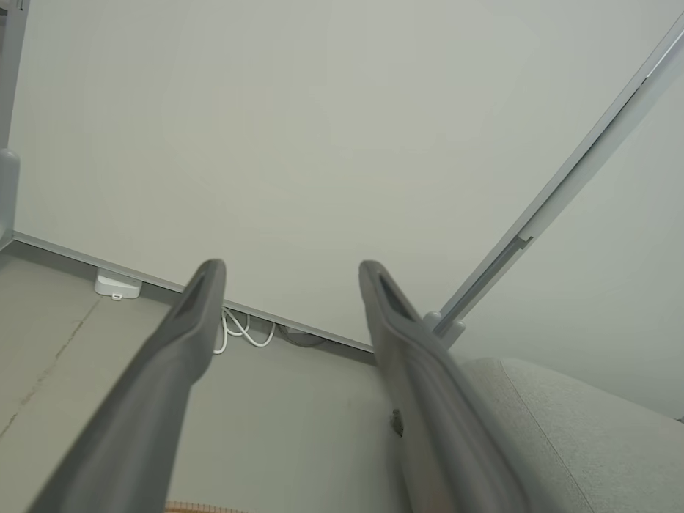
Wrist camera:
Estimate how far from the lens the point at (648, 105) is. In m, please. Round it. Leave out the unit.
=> 0.70
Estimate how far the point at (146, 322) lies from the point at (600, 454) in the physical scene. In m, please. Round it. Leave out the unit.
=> 0.81
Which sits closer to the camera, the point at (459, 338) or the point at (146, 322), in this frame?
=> point at (146, 322)
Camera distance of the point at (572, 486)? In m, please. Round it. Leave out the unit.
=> 0.46
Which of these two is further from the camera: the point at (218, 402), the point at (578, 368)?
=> point at (578, 368)
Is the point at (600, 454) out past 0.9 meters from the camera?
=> No
